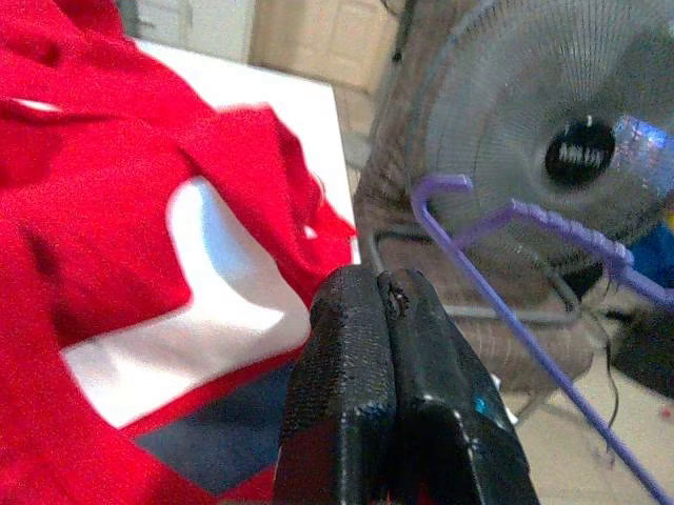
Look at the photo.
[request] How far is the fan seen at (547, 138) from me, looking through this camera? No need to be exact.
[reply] 58 centimetres.
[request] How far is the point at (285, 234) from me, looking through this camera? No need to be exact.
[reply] 11 centimetres.
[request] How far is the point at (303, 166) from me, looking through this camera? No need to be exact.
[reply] 19 centimetres.
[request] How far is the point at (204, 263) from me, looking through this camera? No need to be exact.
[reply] 11 centimetres.
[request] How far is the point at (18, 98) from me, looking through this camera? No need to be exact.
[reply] 19 centimetres.
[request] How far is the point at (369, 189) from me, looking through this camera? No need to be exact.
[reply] 93 centimetres.
